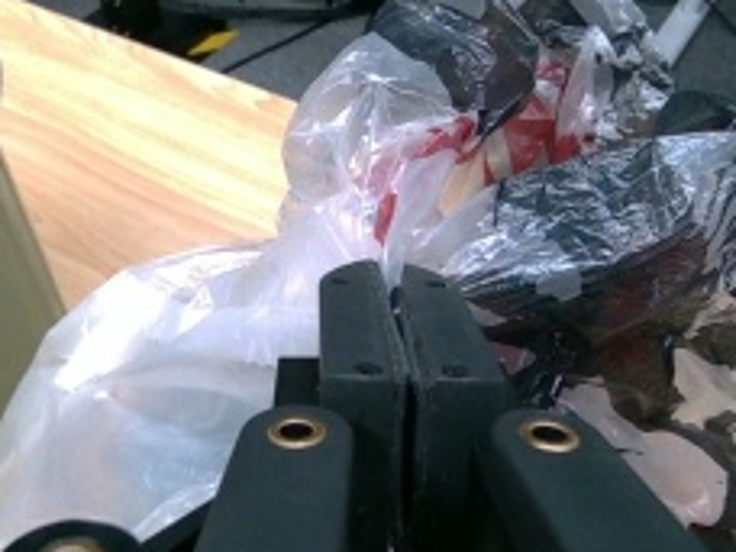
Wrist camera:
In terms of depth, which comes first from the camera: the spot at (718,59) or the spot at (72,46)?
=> The spot at (72,46)
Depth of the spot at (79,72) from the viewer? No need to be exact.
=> 52 cm
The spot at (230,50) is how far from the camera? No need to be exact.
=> 158 cm
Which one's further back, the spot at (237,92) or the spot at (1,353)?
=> The spot at (237,92)
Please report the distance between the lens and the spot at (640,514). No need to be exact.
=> 6 cm
